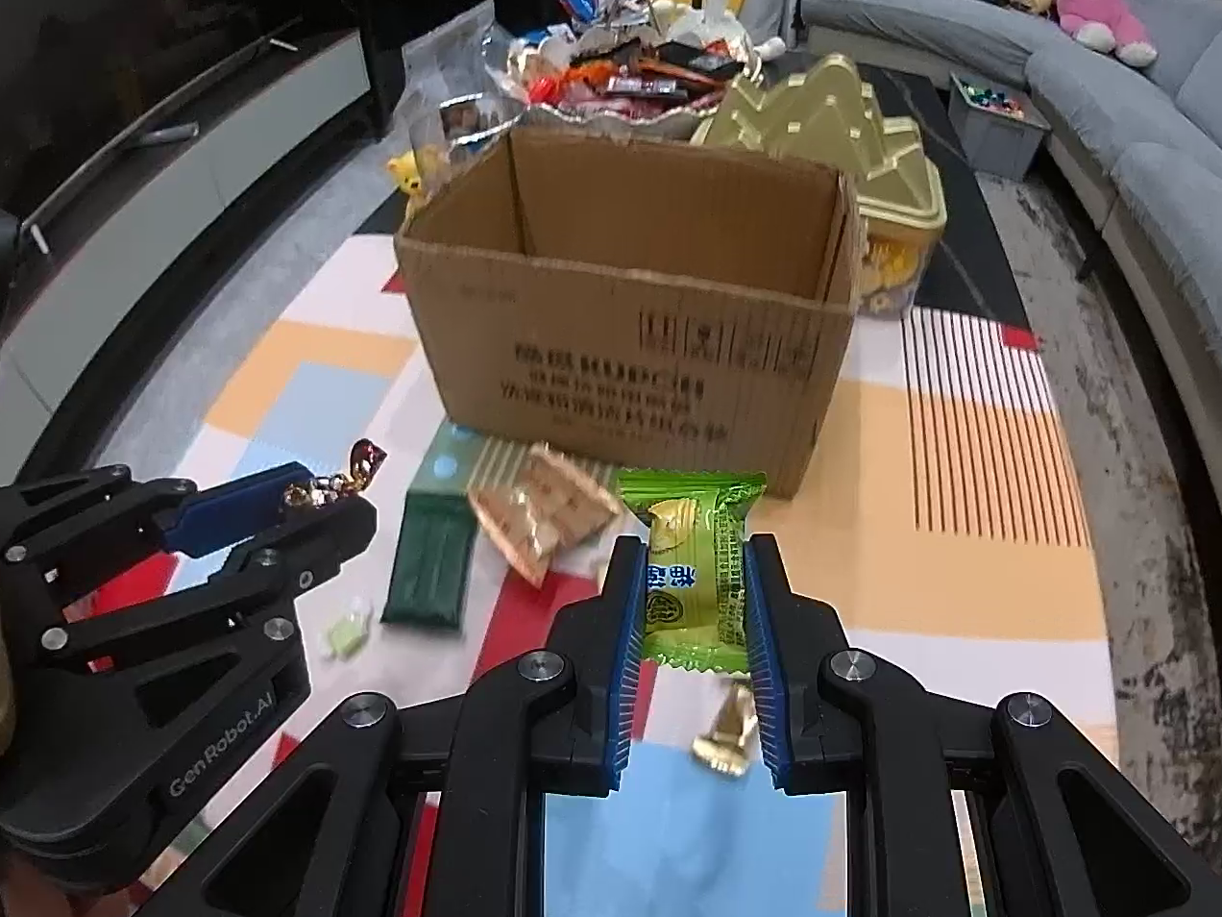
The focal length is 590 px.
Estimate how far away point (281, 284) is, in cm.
112.2
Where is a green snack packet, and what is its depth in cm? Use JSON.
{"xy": [693, 568], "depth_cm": 11.0}
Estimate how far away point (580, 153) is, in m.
0.37
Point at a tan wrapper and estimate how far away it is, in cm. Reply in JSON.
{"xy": [542, 510], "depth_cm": 30.8}
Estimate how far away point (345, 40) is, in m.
1.25
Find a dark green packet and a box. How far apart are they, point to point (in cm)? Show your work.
Dark green packet: at (431, 558), depth ≈ 31.2 cm
Box: at (628, 326), depth ≈ 27.4 cm
Gap in the image plane ≈ 17.6 cm
Depth gap = 31.2 - 27.4 = 3.8 cm
Total distance = √(gap in the image plane² + depth gap²) = √(17.6² + 3.8²) = 18.0 cm
